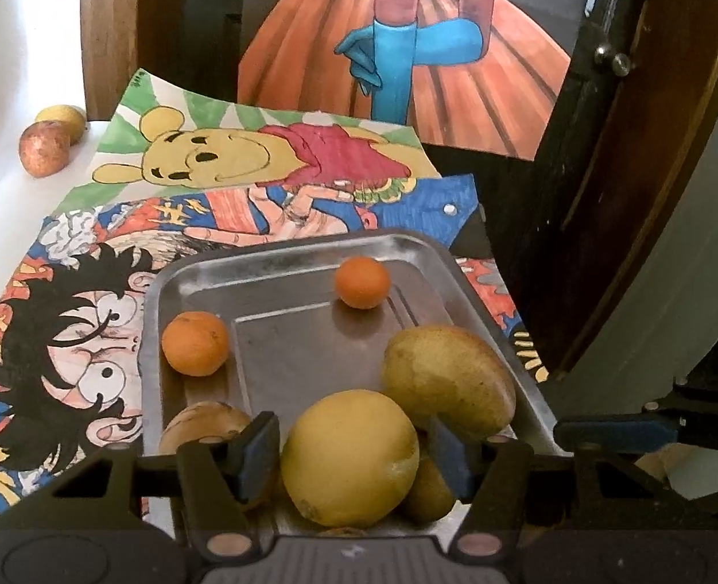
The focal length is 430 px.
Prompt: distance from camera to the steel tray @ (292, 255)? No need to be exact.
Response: 286 millimeters.

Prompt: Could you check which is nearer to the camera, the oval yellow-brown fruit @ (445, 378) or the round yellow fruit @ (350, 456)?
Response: The round yellow fruit.

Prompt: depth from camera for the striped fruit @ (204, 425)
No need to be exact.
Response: 154 millimeters.

